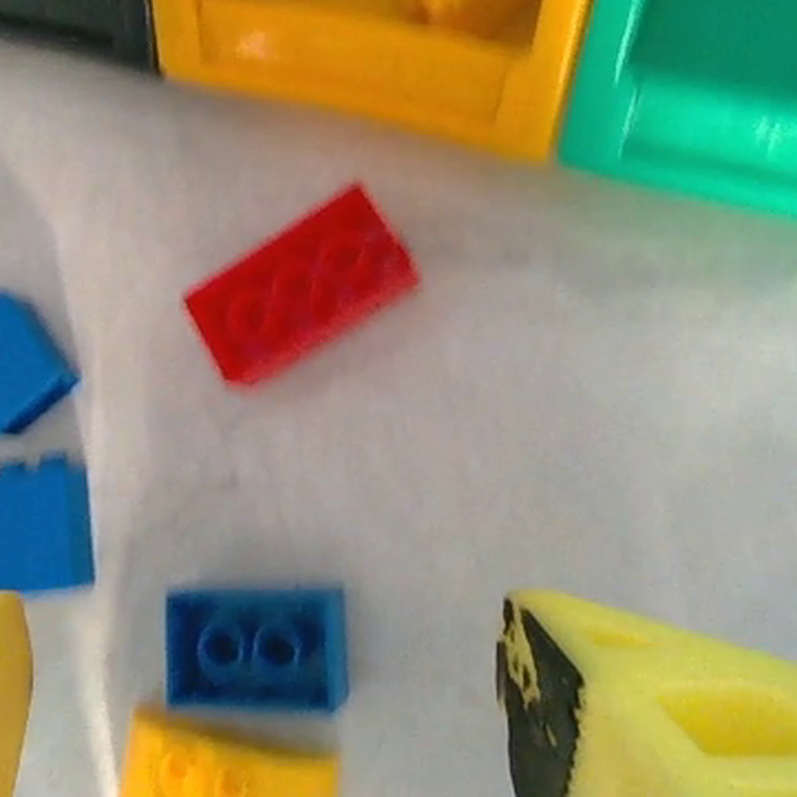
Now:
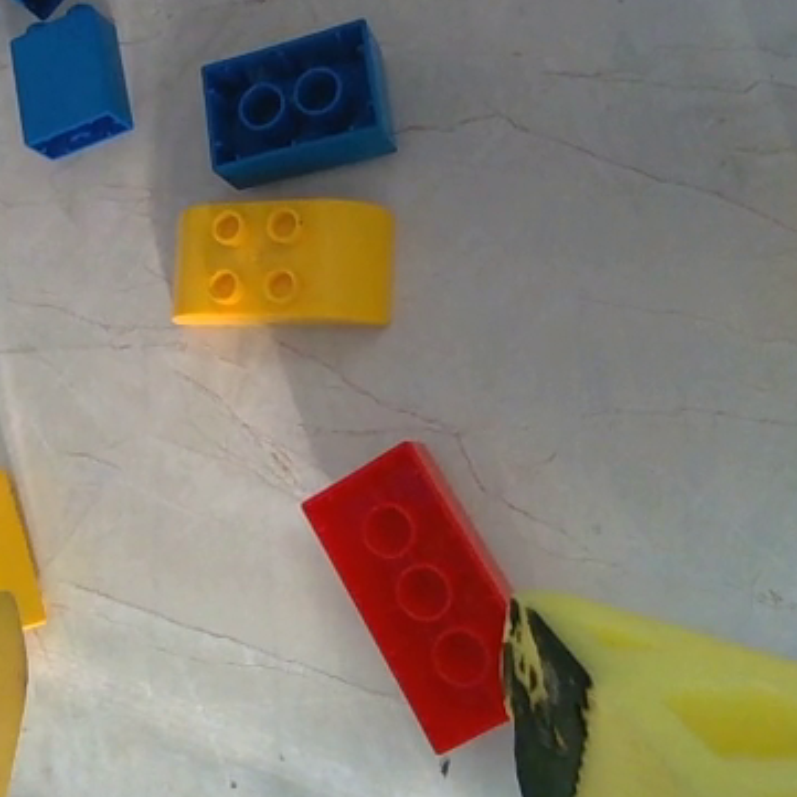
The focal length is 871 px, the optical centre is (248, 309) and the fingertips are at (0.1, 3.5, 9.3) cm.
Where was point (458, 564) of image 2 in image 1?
out of view
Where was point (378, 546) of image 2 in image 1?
out of view
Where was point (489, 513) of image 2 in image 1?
out of view
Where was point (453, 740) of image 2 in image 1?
out of view
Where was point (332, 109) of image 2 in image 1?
[288, 672]
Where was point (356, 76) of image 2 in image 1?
[314, 646]
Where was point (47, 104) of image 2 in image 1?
[10, 561]
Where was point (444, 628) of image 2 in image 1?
out of view
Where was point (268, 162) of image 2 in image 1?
[222, 709]
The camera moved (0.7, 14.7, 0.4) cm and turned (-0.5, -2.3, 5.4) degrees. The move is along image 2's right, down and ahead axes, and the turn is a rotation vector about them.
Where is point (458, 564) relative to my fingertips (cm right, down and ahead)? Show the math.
Match in image 1: out of view, so can't triangulate
Depth ≈ 19.9 cm
Right of the camera = (x - centre x) · depth / focal length = (458 - 248) · 19.9 / 871 = 4.8 cm
Down from the camera = (y - centre y) · depth / focal length = (564 - 309) · 19.9 / 871 = 5.8 cm
Offset = (right, down, depth) - fingertips = (4.8, 5.8, 19.9) - (0.1, 3.5, 9.3) = (4.7, 2.3, 10.6) cm
Between the fingers? no
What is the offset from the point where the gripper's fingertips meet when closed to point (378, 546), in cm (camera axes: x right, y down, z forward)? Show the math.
Match in image 1: out of view, so can't triangulate
Depth ≈ 20.7 cm
Right of the camera = (x - centre x) · depth / focal length = (378 - 248) · 20.7 / 871 = 3.1 cm
Down from the camera = (y - centre y) · depth / focal length = (546 - 309) · 20.7 / 871 = 5.6 cm
Offset = (right, down, depth) - fingertips = (3.1, 5.6, 20.7) - (0.1, 3.5, 9.3) = (3.0, 2.1, 11.4) cm
Between the fingers? no
